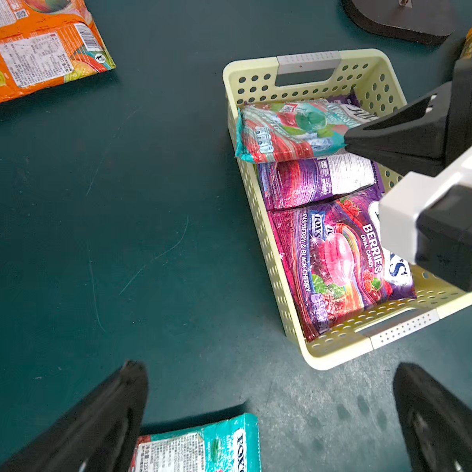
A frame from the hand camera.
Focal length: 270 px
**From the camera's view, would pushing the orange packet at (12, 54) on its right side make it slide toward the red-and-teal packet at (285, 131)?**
no

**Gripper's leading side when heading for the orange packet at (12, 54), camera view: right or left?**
left

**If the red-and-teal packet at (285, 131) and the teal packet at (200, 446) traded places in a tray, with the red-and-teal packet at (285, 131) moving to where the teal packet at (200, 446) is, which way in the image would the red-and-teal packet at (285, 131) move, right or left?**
left

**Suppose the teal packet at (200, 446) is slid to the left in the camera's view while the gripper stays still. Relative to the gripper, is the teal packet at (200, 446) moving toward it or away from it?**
away from it

